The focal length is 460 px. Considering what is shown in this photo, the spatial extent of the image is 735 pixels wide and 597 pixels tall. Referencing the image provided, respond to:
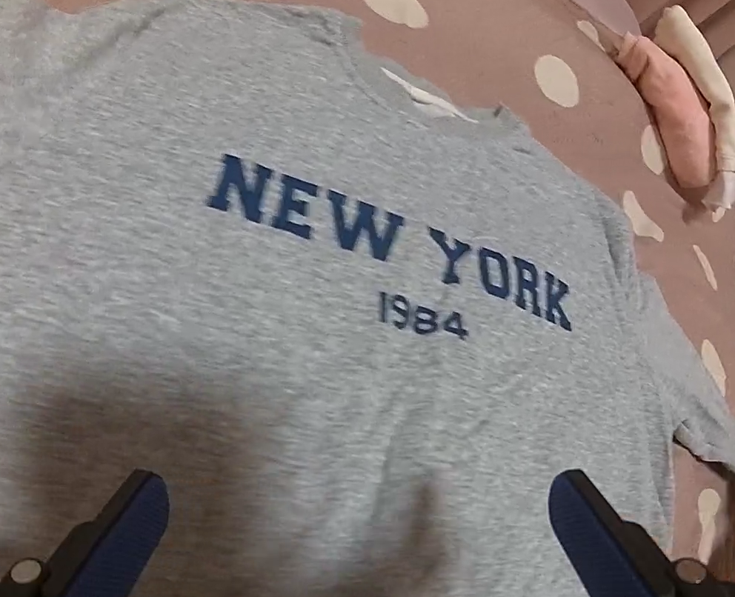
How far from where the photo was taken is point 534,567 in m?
0.18

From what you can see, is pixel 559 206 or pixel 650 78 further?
pixel 650 78

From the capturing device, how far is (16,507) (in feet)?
0.32

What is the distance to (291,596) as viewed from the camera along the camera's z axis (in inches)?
4.98

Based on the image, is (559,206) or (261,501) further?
(559,206)

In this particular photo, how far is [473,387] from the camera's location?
7.99 inches

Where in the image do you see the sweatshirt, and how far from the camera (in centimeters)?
(242, 321), 16.6 centimeters

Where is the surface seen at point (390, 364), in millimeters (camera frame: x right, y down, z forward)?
(10, 28, 188)

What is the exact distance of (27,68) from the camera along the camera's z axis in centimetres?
16.5

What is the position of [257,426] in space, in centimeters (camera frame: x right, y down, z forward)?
(-3.9, 4.4, 15.1)

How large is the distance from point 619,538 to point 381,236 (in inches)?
6.83

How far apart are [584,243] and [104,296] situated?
31.0 cm

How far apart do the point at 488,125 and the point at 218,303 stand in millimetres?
250

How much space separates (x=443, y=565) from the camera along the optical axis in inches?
6.18

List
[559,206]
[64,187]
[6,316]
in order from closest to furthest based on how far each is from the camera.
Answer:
[6,316] < [64,187] < [559,206]

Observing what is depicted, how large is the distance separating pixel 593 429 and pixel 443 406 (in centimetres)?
11.0

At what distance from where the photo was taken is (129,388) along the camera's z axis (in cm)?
13.4

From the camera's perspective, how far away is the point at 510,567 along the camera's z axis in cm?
17.1
